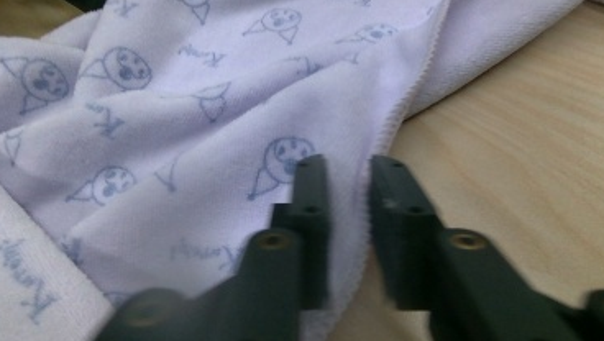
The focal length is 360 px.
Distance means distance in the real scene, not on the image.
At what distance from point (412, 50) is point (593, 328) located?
0.378ft

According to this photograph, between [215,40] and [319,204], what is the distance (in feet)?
0.42

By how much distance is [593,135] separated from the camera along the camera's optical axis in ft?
0.42

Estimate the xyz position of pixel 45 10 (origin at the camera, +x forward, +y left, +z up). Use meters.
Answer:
(0.243, 0.172, 0.108)

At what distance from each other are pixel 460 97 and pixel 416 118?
21mm

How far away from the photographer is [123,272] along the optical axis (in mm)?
110

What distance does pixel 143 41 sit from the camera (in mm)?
170

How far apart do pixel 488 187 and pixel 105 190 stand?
0.14 metres

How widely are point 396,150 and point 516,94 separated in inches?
2.26

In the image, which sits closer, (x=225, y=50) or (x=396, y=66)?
(x=396, y=66)

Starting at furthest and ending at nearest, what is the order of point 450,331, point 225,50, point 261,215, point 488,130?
point 225,50, point 488,130, point 261,215, point 450,331

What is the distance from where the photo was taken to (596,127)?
0.13 m

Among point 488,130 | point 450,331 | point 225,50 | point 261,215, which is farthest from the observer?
point 225,50

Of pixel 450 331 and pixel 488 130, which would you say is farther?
pixel 488 130

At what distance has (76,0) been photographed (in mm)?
222

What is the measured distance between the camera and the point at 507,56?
0.14 metres

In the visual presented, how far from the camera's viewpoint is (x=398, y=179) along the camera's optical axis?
88 millimetres

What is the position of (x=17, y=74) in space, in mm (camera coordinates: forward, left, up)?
(164, 128, 43)

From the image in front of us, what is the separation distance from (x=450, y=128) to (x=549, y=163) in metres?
0.04

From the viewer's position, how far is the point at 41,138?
0.457 feet

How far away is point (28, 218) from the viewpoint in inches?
5.00

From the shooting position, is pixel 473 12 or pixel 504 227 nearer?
pixel 504 227

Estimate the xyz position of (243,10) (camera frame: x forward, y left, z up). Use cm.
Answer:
(18.0, 2.9, 8.1)
